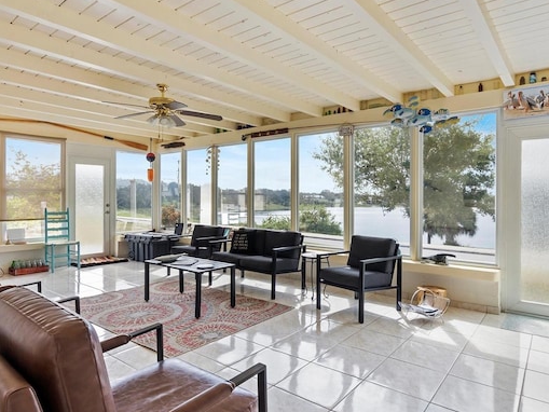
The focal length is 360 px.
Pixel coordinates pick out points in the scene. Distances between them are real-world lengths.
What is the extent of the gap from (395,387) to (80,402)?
2.08 meters

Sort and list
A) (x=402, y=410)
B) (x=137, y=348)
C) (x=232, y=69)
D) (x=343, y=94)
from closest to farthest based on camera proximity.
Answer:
(x=402, y=410) → (x=137, y=348) → (x=232, y=69) → (x=343, y=94)

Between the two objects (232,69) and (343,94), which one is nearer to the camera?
(232,69)

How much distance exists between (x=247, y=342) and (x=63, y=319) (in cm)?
235

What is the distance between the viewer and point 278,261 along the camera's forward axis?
485 cm

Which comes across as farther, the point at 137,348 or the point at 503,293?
the point at 503,293

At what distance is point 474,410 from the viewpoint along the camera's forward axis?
217 centimetres

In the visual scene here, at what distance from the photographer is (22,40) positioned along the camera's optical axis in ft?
9.90

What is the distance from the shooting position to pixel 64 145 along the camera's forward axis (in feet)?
22.8

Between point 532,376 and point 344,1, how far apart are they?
2.96 meters

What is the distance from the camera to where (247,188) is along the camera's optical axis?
6558 millimetres

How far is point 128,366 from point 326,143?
3993 mm

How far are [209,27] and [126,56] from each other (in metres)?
1.10

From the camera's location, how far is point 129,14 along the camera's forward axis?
2734mm

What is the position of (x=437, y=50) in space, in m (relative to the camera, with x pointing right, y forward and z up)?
(1.55, 3.33, 1.48)

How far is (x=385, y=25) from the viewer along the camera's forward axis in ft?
8.75

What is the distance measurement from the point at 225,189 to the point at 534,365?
17.8 ft

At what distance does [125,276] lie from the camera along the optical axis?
19.4 ft

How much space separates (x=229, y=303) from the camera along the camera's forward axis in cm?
435

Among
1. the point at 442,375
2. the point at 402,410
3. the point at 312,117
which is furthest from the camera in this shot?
the point at 312,117

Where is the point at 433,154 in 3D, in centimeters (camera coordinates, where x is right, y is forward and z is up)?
(205, 454, 66)

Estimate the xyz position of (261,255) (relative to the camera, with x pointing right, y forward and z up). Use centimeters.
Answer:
(-19, 554, -75)

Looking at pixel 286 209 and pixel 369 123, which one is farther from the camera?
pixel 286 209
